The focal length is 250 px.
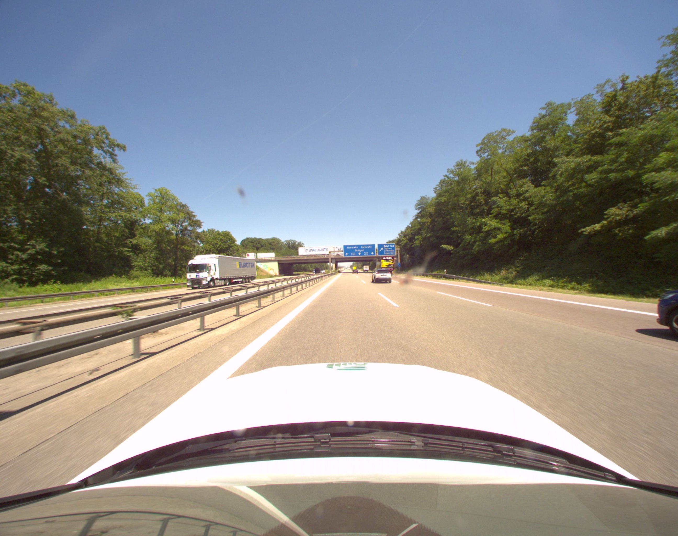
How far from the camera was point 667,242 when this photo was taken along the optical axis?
13.7 m

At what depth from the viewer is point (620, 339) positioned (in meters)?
5.22

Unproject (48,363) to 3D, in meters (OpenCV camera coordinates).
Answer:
(-3.47, 1.13, 2.98)

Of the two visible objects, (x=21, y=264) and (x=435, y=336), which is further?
(x=21, y=264)

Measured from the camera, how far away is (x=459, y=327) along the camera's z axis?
6411 millimetres

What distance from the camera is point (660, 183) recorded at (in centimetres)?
1224

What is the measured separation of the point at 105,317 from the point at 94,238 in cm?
4849

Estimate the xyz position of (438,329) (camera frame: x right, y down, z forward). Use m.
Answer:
(2.28, 1.51, 6.12)

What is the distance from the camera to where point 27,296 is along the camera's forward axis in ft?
68.9

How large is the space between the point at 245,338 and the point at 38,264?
4059 centimetres

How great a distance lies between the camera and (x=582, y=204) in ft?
65.0

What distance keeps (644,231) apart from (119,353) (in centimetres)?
2472

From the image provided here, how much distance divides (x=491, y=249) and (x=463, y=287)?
16438 mm

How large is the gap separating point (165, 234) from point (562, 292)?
64.7 meters

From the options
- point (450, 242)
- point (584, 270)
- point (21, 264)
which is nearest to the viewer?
point (584, 270)

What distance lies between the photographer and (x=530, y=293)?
14.5 metres

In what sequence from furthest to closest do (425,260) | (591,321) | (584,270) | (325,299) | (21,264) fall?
(425,260) → (21,264) → (584,270) → (325,299) → (591,321)

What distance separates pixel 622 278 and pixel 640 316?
34.8 feet

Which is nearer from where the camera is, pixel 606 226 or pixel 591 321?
pixel 591 321

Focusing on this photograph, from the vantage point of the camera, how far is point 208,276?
99.5ft

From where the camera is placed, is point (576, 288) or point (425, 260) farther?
point (425, 260)

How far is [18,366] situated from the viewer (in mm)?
2708

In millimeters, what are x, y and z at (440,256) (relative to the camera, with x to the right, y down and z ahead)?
(18630, -1820, 48957)
